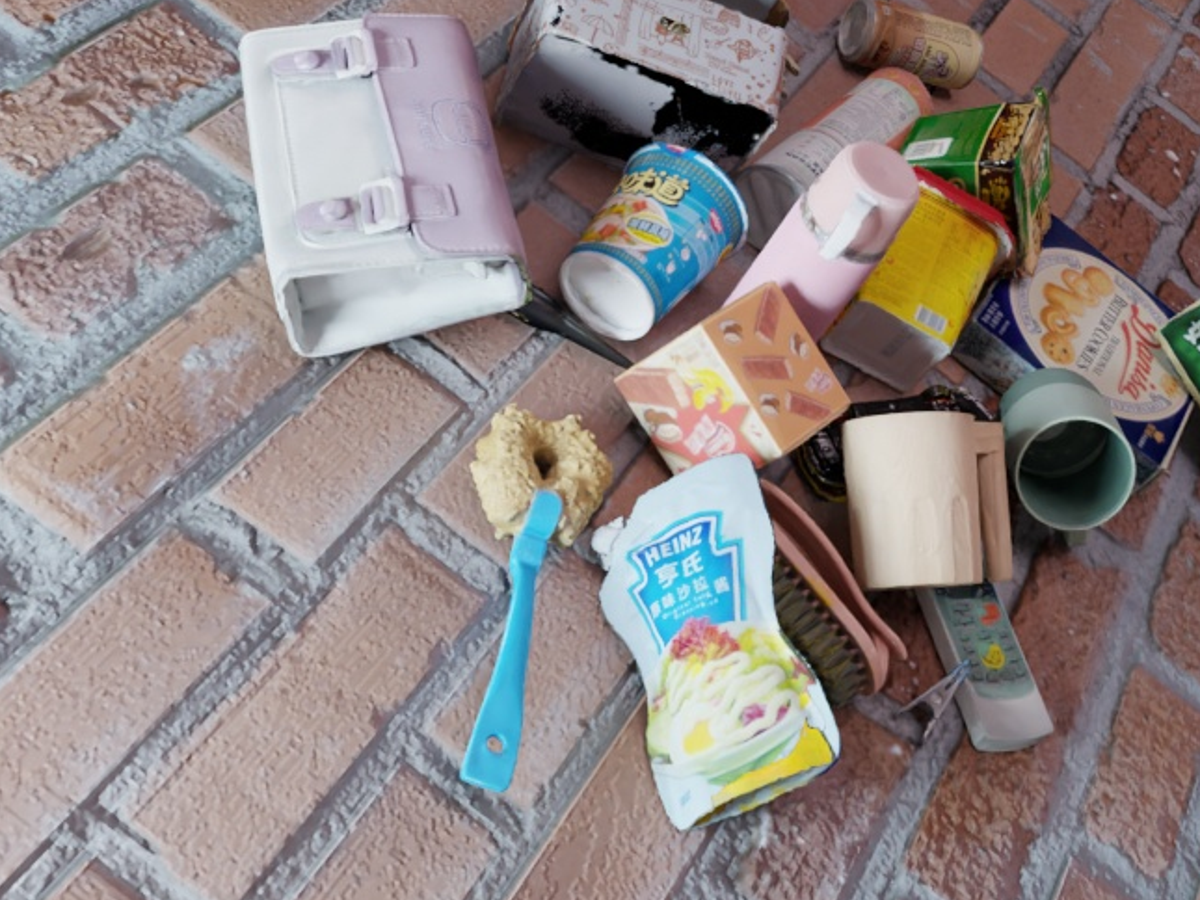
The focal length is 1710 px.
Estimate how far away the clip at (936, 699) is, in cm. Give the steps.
Edges: (968, 660), (912, 741)
True size across the line of sight ≈ 5.9 cm
Size in pixels = sqrt((968 - 912)^2 + (741 - 660)^2) = 98 px
Depth = focal length * true size / size in pixels = 1710 * 5.9 / 98 = 102.9 cm
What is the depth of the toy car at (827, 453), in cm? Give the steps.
Edges: (800, 480), (962, 389)
True size across the line of sight ≈ 12.6 cm
Size in pixels = sqrt((962 - 800)^2 + (480 - 389)^2) = 186 px
Depth = focal length * true size / size in pixels = 1710 * 12.6 / 186 = 115.8 cm
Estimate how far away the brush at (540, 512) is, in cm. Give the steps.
Edges: (577, 415), (459, 772)
True size across the line of sight ≈ 20.5 cm
Size in pixels = sqrt((577 - 459)^2 + (772 - 415)^2) = 376 px
Depth = focal length * true size / size in pixels = 1710 * 20.5 / 376 = 93.2 cm
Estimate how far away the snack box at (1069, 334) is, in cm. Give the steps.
Edges: (991, 285), (1181, 438)
True size across the line of sight ≈ 18.9 cm
Size in pixels = sqrt((1181 - 991)^2 + (438 - 285)^2) = 244 px
Depth = focal length * true size / size in pixels = 1710 * 18.9 / 244 = 132.5 cm
